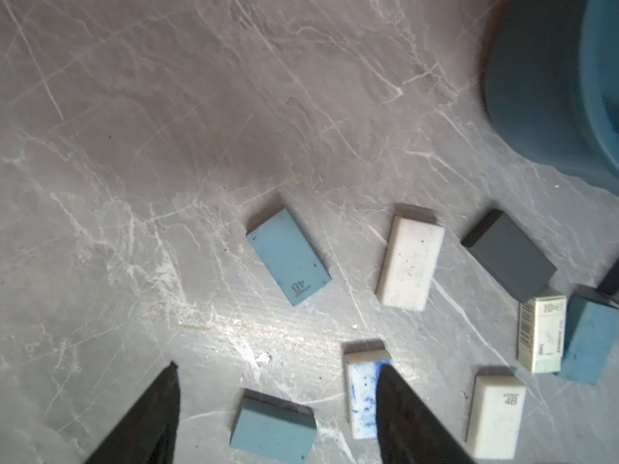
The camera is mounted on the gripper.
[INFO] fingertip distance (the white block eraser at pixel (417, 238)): 10.2 centimetres
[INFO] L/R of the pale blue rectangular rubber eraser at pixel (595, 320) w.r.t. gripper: right
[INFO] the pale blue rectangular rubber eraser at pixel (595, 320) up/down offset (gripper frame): 4.2 centimetres down
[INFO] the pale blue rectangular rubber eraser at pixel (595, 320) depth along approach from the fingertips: 6.4 centimetres
